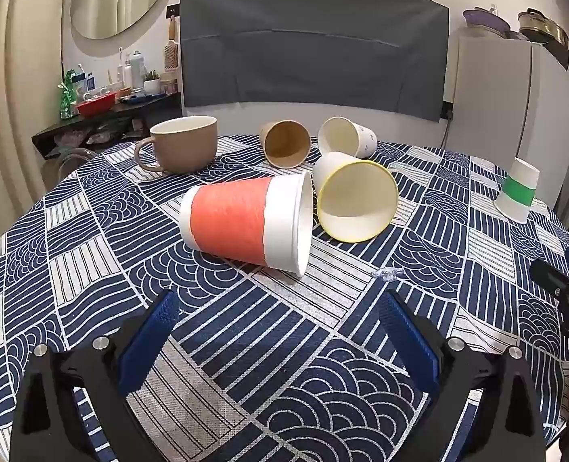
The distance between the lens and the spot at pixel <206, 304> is 16 centimeters.
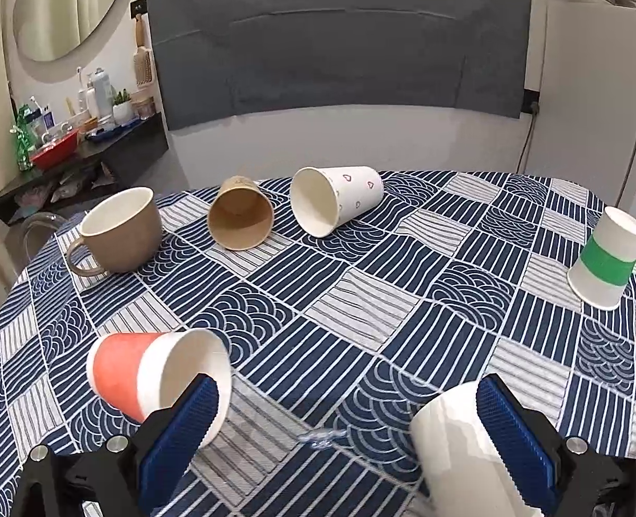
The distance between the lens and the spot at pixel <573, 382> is 18 centimeters.
